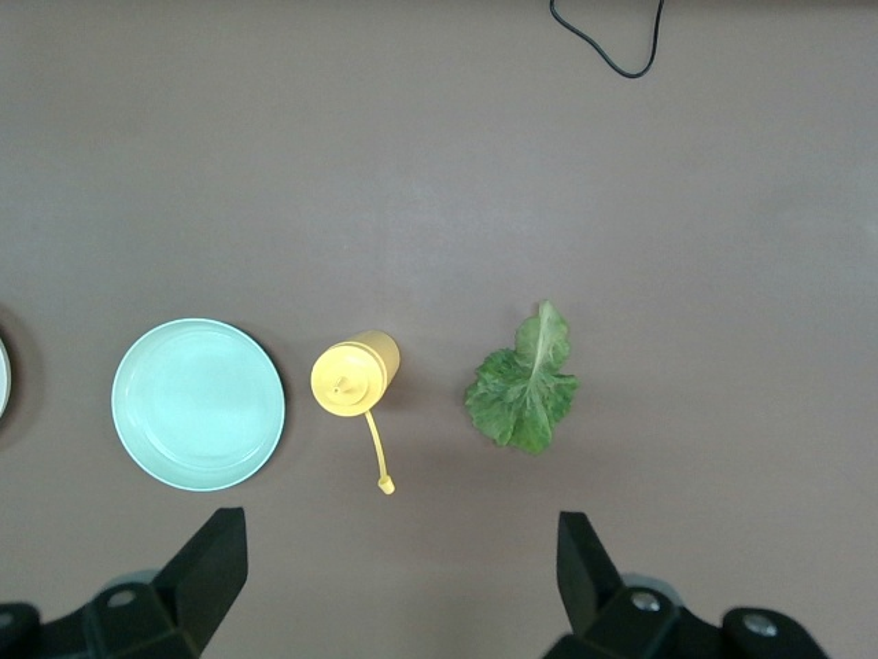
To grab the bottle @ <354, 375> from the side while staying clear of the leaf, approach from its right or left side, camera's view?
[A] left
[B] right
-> A
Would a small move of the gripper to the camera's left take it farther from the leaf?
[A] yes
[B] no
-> A
